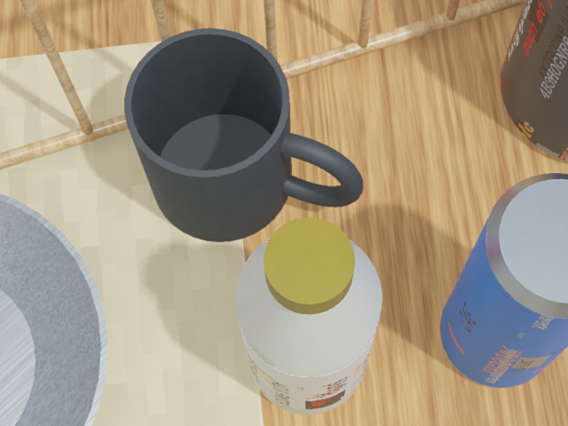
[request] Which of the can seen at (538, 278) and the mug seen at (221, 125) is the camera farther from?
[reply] mug
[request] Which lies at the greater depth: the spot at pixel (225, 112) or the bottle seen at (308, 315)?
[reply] spot at pixel (225, 112)
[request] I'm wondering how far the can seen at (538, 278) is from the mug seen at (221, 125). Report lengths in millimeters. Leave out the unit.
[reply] 213
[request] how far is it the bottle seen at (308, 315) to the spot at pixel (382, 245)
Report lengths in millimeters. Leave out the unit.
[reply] 149
